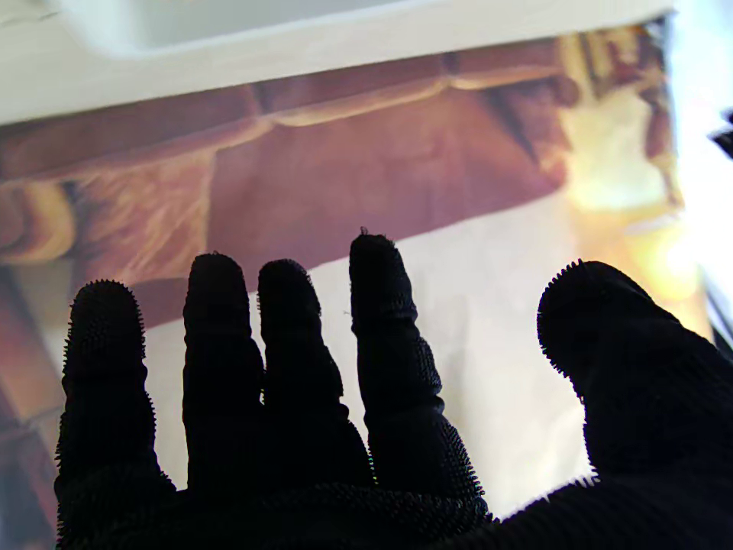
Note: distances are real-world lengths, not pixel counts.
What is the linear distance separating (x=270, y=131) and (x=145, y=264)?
1.091ft

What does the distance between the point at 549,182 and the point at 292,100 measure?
0.613m

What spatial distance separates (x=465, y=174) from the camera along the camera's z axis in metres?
0.919

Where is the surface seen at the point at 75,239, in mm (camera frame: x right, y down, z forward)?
(-482, -59, 661)

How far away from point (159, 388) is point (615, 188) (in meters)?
1.120

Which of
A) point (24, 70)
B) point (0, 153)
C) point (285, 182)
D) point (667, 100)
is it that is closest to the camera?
point (24, 70)

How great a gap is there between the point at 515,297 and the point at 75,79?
2.928ft

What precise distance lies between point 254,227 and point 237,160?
0.127 metres

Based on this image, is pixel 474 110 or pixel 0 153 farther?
pixel 474 110

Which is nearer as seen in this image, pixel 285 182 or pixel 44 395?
pixel 44 395

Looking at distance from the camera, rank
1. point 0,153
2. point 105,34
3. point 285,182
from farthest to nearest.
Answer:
point 285,182, point 0,153, point 105,34

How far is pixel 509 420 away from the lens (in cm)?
97.9

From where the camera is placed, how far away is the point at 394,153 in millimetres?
861

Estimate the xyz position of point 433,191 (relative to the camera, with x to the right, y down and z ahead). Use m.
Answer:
(0.140, -0.178, 0.902)

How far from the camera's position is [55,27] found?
0.284m

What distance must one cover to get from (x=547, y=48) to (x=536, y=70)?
5.6 cm

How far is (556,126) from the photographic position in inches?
38.86

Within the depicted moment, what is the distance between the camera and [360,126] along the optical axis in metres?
0.828

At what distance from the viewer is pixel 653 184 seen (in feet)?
3.629

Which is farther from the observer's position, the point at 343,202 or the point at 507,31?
the point at 343,202

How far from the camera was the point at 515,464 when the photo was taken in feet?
3.244

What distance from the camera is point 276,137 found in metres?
0.781

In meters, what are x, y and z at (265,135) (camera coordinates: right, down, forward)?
(-0.191, -0.261, 0.774)
